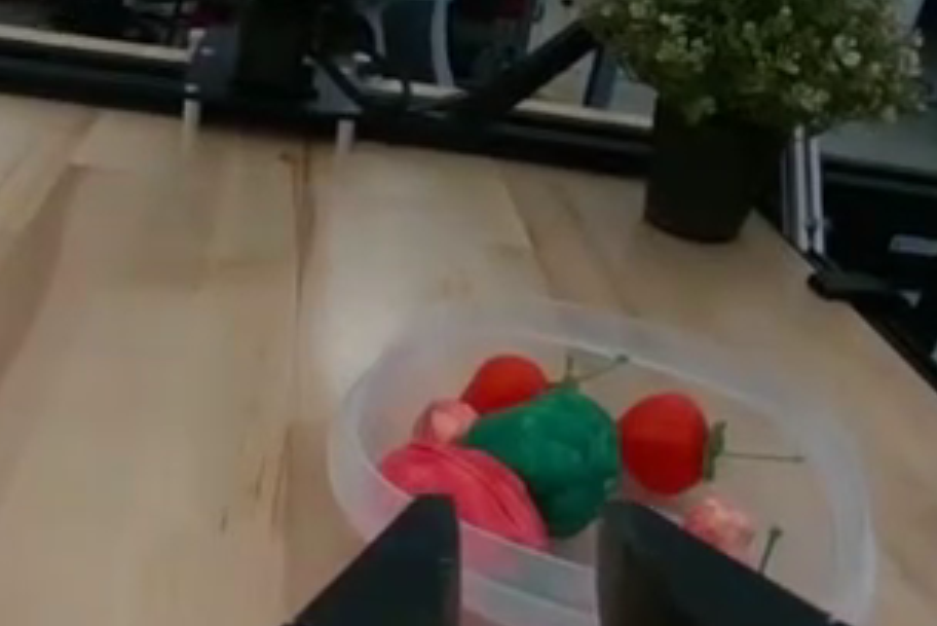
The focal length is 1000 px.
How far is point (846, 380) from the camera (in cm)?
53.1
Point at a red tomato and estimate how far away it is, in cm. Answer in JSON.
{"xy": [510, 380], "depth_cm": 38.7}
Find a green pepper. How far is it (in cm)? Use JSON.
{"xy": [550, 436], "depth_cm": 33.4}
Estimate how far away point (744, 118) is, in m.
0.599
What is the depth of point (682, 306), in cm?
58.0
